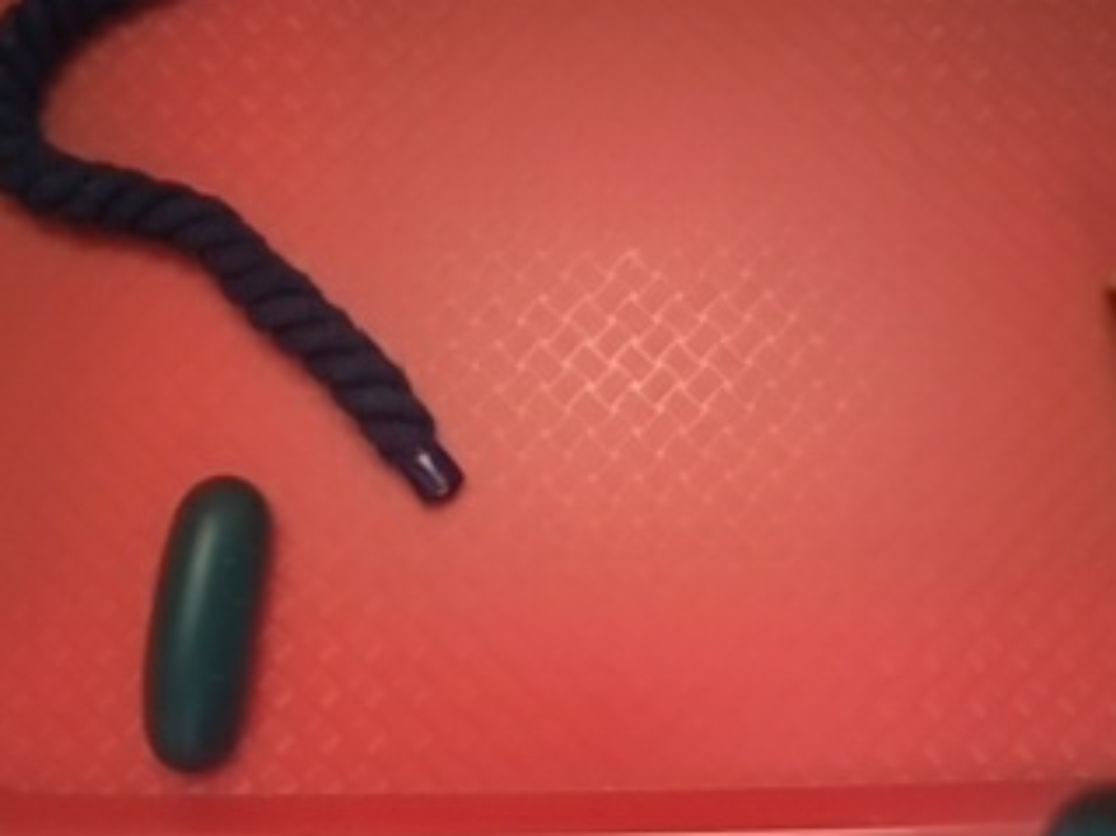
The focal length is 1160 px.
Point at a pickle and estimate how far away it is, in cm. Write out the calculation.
Location: (208, 617)
Endpoints: (185, 772), (227, 481)
Span in the image = sqrt((227 - 185)^2 + (772 - 481)^2) = 294 px
Real span: about 7.6 cm
Depth = focal length * real span / span in the image = 1160 * 7.6 / 294 = 30.0 cm
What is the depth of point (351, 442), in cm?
31.6
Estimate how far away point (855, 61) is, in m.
0.328
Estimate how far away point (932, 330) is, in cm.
32.2
